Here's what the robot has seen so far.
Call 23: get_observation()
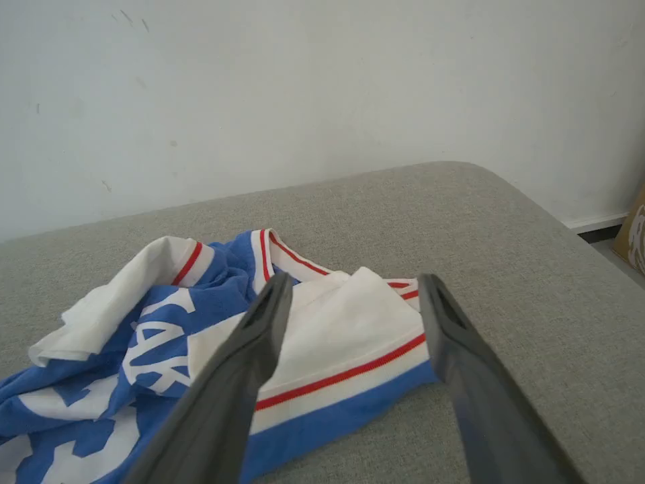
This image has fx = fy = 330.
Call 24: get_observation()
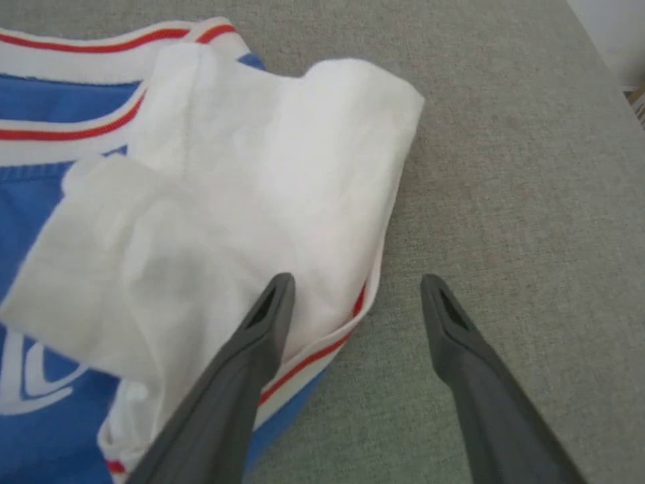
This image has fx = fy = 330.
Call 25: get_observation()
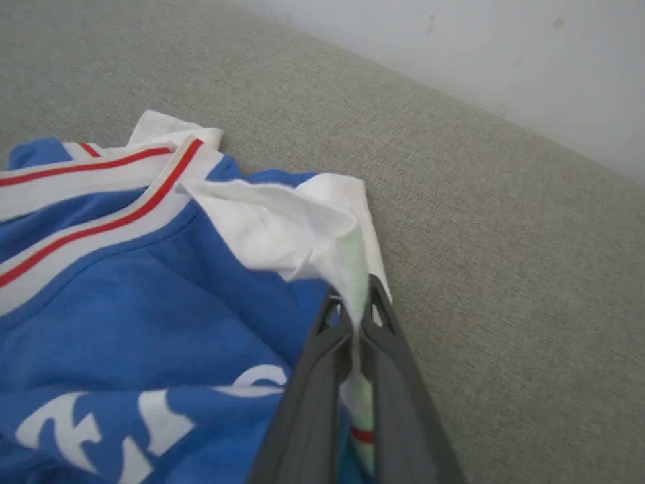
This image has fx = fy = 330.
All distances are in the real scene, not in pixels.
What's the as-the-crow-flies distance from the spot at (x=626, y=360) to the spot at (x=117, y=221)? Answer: 261 millimetres
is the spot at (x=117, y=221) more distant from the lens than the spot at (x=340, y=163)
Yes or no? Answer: no
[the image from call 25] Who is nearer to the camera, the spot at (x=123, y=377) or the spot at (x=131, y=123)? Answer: the spot at (x=123, y=377)
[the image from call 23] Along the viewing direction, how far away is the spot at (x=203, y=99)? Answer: 480 millimetres
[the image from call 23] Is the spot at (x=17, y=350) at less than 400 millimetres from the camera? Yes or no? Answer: yes
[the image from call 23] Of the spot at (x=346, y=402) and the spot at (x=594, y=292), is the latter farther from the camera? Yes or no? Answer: yes
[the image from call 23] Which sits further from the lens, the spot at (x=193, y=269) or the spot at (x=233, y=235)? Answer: the spot at (x=233, y=235)
